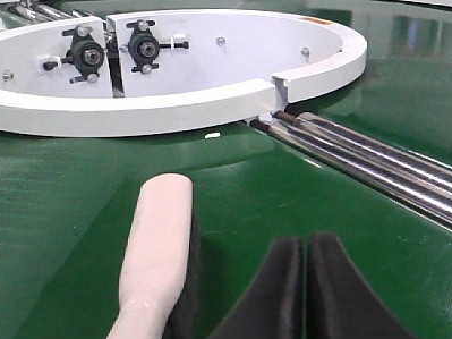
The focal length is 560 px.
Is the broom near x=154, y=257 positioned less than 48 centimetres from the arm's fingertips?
yes
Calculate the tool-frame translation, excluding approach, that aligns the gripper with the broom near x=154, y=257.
8.3 centimetres to the left, 11.2 centimetres down
